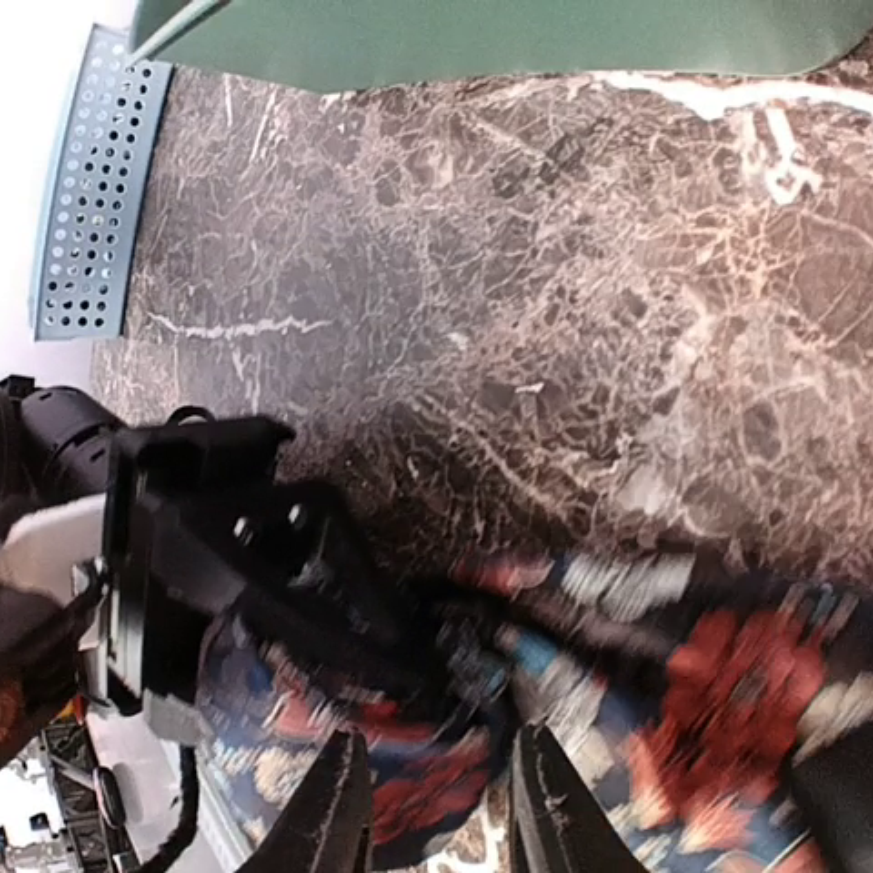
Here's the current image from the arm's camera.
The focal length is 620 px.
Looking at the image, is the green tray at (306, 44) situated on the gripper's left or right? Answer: Should be left.
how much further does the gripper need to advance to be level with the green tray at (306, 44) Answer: 114 millimeters along the approach axis.
